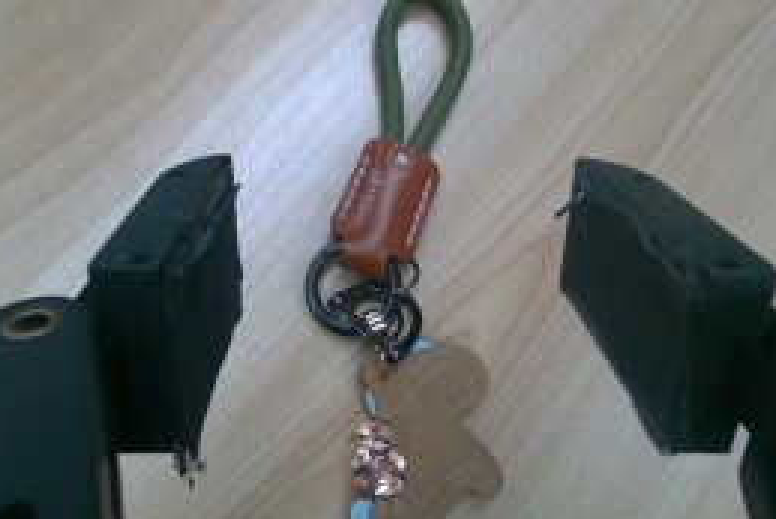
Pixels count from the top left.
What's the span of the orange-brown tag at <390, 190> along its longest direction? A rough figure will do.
roughly 39 millimetres
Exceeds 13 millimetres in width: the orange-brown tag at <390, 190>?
yes
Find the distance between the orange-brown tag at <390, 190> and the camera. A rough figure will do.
roughly 187 millimetres
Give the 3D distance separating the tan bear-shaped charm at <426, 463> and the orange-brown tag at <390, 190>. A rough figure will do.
roughly 75 millimetres
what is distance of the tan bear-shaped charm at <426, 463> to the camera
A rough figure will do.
roughly 172 millimetres
